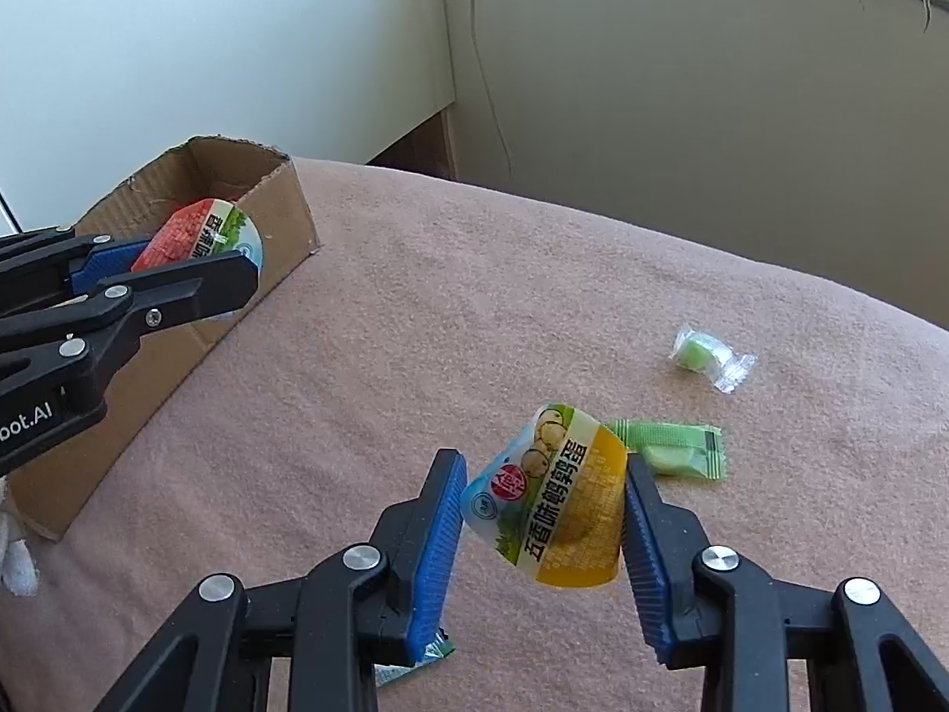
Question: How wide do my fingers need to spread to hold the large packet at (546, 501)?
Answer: 0.034 meters.

